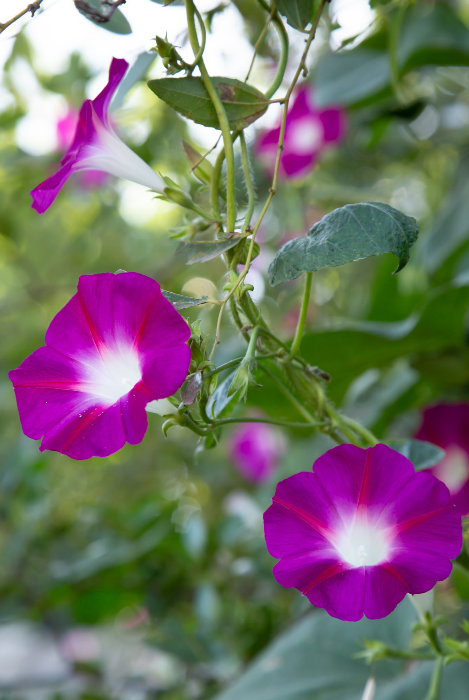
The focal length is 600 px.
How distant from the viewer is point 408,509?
0.25 m

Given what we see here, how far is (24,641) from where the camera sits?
3.68 feet

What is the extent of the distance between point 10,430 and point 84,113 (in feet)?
4.43

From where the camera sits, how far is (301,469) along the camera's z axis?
33.9 inches

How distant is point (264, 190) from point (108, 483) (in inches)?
40.4

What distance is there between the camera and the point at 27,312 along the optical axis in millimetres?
1582

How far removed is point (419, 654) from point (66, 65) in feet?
3.94

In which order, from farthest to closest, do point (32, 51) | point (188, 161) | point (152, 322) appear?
point (32, 51)
point (188, 161)
point (152, 322)

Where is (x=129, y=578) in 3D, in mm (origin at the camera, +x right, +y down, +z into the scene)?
(-177, 387, 1010)

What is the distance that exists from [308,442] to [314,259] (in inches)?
28.2

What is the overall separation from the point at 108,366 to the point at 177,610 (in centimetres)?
96

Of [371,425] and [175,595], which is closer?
[371,425]

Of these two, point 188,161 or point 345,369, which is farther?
point 345,369

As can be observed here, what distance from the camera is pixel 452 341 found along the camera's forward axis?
2.32 ft

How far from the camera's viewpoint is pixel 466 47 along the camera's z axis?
906 millimetres

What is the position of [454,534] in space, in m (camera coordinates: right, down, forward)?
(0.09, 0.08, 0.25)

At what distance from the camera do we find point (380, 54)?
874 mm

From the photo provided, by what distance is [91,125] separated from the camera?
0.32 m

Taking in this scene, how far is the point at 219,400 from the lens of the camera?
0.95 ft

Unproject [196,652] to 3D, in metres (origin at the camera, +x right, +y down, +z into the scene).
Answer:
(-0.06, 0.45, 0.88)

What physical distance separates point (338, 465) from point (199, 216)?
0.50 ft

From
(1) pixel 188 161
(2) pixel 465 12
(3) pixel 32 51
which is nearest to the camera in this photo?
(1) pixel 188 161

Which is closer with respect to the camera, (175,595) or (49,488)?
(175,595)
